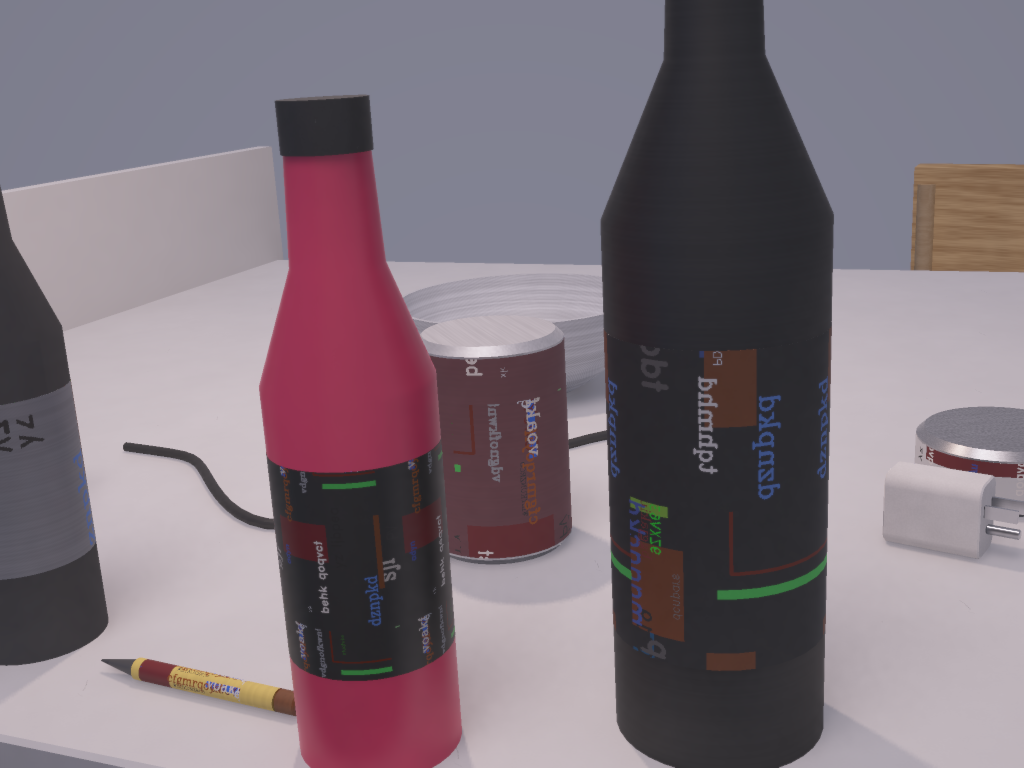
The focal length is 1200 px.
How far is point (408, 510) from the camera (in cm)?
39.6
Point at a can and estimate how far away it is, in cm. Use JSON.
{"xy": [503, 436], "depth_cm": 56.5}
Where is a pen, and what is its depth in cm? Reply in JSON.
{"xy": [208, 684], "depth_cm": 47.4}
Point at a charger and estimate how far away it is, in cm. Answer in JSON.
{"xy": [945, 509], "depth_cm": 56.2}
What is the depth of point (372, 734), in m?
0.411
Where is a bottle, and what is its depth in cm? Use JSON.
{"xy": [355, 467], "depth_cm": 38.4}
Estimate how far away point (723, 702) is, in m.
0.402
